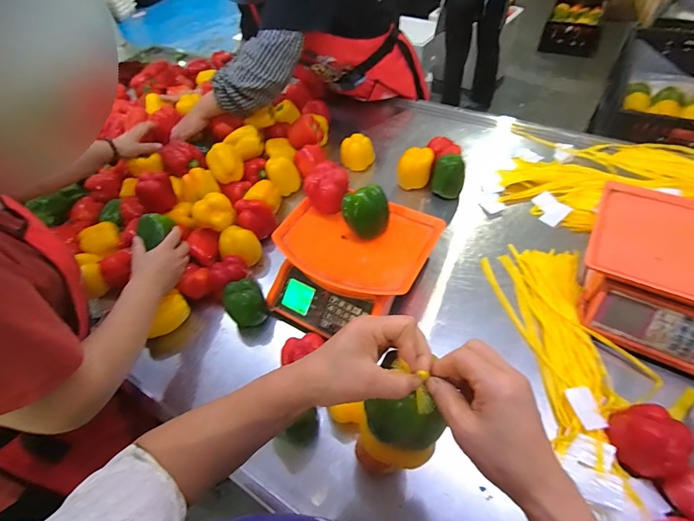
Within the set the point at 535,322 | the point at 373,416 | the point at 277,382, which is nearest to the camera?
the point at 277,382

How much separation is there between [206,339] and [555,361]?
676 millimetres

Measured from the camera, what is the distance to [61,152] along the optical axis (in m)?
0.840

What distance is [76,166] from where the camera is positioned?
2.963 feet

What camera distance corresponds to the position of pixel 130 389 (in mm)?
729

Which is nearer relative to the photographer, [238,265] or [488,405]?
[488,405]

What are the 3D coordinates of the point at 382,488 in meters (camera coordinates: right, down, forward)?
(0.054, 0.345, 0.544)

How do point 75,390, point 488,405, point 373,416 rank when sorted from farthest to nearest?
1. point 75,390
2. point 373,416
3. point 488,405

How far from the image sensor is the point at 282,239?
2.316 feet

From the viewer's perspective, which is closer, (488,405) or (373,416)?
(488,405)

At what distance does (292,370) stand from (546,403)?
48.3cm

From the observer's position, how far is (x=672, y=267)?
1.937ft

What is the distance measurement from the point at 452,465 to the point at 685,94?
1.462 metres

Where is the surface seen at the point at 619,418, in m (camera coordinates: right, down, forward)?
(0.408, 0.235, 0.536)

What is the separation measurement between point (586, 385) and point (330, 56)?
0.997 meters

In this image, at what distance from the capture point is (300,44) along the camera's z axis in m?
0.854

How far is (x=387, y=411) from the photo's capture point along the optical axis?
34.8cm

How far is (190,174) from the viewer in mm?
881

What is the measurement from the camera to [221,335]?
748 mm

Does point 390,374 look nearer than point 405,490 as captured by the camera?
Yes

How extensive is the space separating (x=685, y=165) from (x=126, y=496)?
121.4cm

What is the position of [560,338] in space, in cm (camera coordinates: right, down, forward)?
(38.2, 13.9, 64.2)

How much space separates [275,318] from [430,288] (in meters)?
0.335
